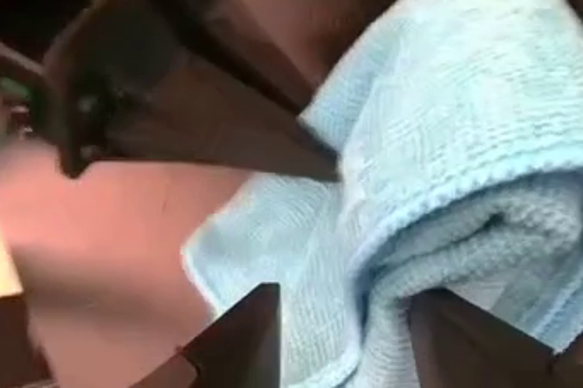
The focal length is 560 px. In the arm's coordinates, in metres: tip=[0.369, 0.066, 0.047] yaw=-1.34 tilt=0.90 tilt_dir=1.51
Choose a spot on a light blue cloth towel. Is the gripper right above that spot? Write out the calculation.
Light blue cloth towel: pixel (488, 204)
Going straight down, the gripper lands at: (375, 295)
Offset right in the image ≈ 0.019 m
Offset up in the image ≈ 0.020 m
Image right, in the arm's axes = (cos(yaw), sin(yaw)) = (cos(-1.34), sin(-1.34)) = (0.229, -0.973)
Image up, in the arm's axes = (-sin(yaw), cos(yaw)) = (0.973, 0.229)
Move = offset right * image right + offset up * image up = 0.019 * (0.229, -0.973) + 0.020 * (0.973, 0.229) = (0.024, -0.014) m
Goal = tip + move = (0.369, 0.066) + (0.024, -0.014) = (0.393, 0.052) m
Length of the move = sqrt(0.024^2 + (-0.014)^2) = 0.028 m
Lined up (within 0.02 m)? 0.028 >= 0.02, so no
